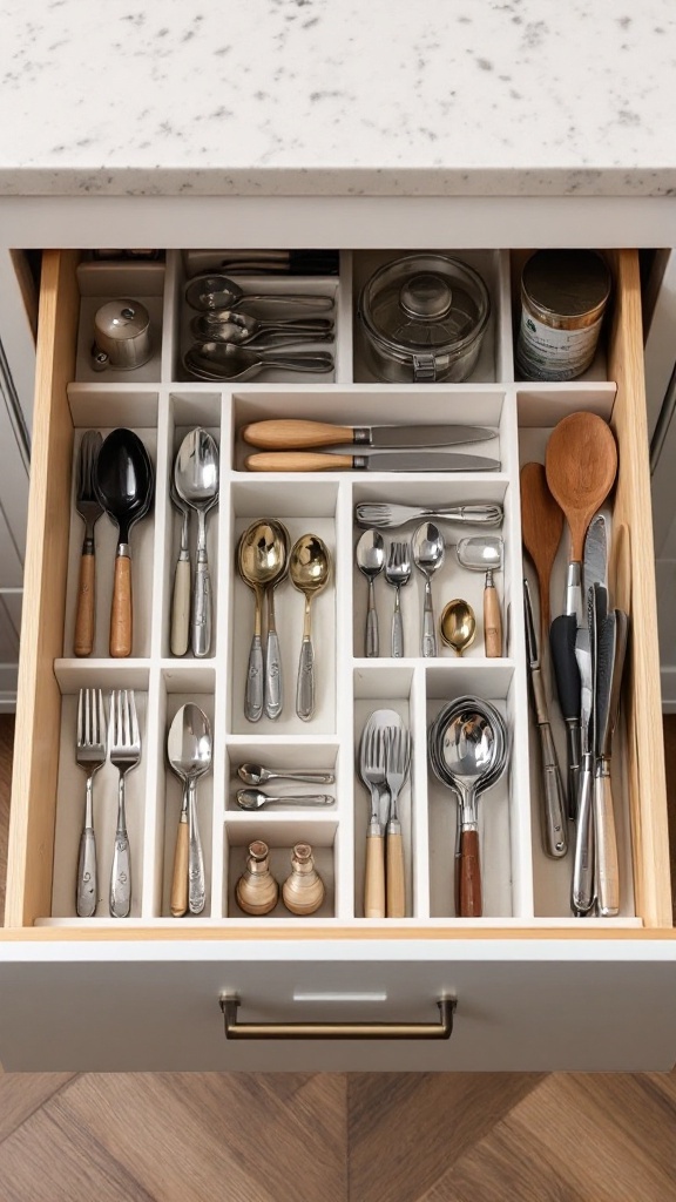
Would the drawer organizer insert seen at 335,621 make it through a 0.2 m-wide passage? Answer yes or no.
No.
How far is the silver fork seen at 123,763 to the steak knife seen at 357,437 in m?
0.35 m.
What is the depth value of the stainless steel utensil seen at 547,747 in m?
1.58 m.
Give the true size of the steak knife seen at 357,437 along its longest axis. Answer in m.
0.22 m.
How long is the silver fork seen at 123,763 in m?
0.19 m.
Need the stainless steel utensil seen at 547,747's length. Answer in m.
0.23 m.
How far away does the drawer organizer insert seen at 335,621 sit from the point where this was shot in m?
1.67 m.
